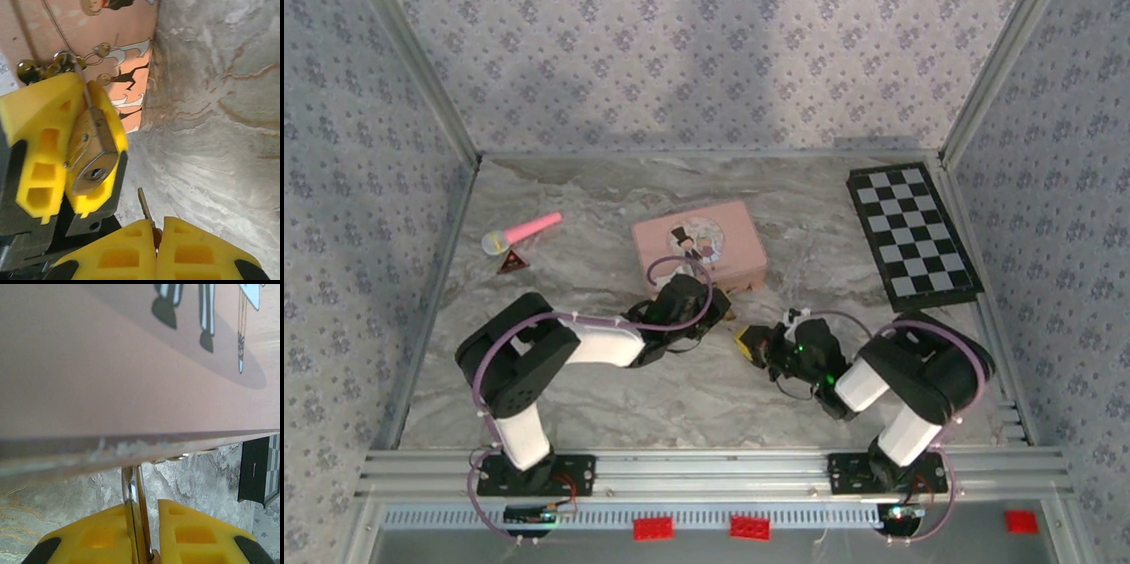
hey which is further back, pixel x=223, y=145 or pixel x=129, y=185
That's pixel x=129, y=185.
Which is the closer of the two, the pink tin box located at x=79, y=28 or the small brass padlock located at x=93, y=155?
The small brass padlock.
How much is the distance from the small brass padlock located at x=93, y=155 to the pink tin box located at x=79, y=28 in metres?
About 0.074 m apart.
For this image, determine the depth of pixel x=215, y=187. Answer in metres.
Roughly 0.131 m from the viewpoint.
